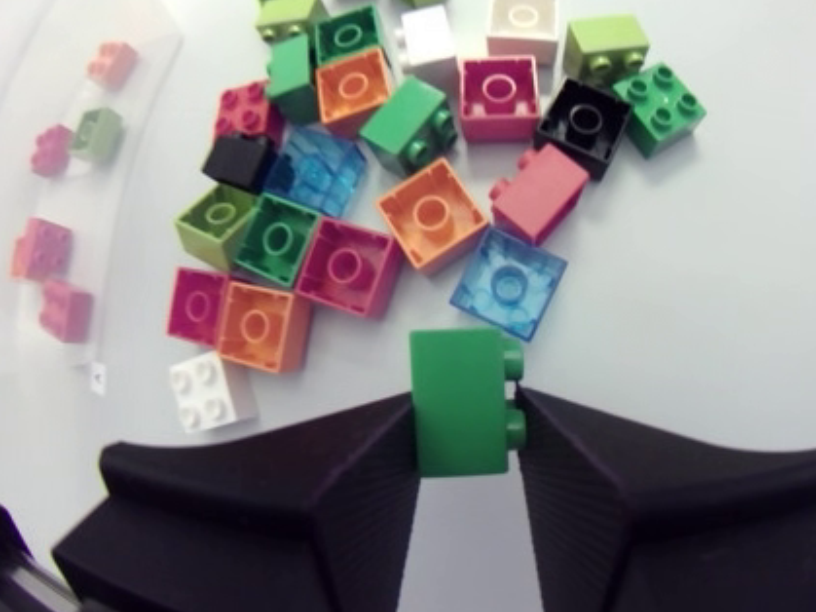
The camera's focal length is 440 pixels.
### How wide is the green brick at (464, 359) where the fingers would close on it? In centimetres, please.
About 2.0 centimetres

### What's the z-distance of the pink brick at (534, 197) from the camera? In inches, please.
About 5.8 inches

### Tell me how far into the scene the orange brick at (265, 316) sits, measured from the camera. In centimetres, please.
About 15.9 centimetres

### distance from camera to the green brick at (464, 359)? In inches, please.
About 3.6 inches

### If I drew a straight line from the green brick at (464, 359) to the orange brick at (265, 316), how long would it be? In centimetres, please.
About 10.4 centimetres

